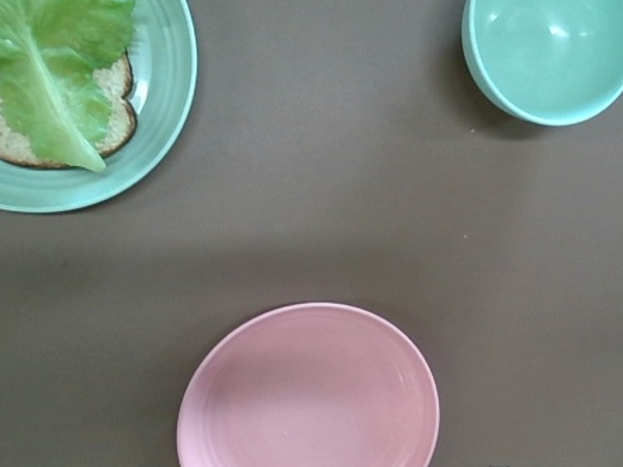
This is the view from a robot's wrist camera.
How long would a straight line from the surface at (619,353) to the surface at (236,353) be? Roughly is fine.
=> Just about 13 inches.
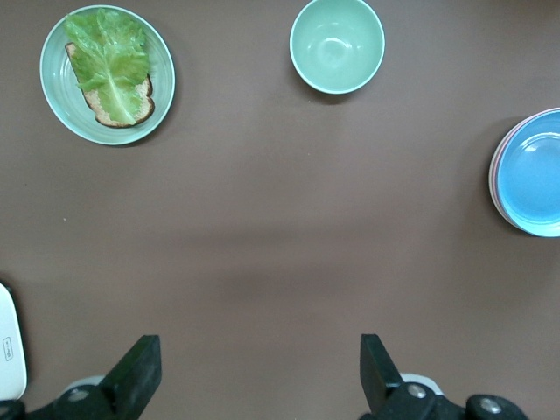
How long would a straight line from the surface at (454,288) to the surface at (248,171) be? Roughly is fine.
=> Just about 16 inches.
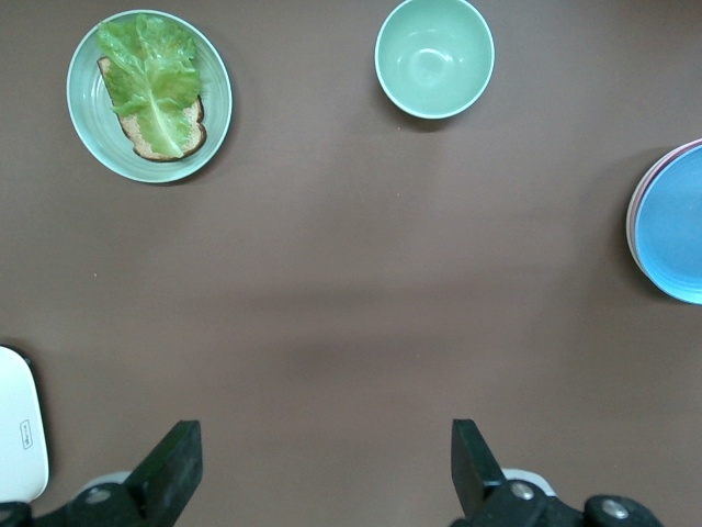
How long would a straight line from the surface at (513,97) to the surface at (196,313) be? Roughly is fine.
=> Just about 20 inches.
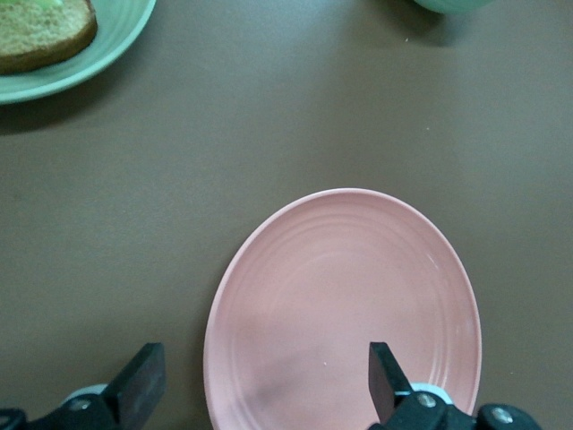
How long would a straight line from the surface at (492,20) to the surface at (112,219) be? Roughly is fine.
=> Just about 16 inches.
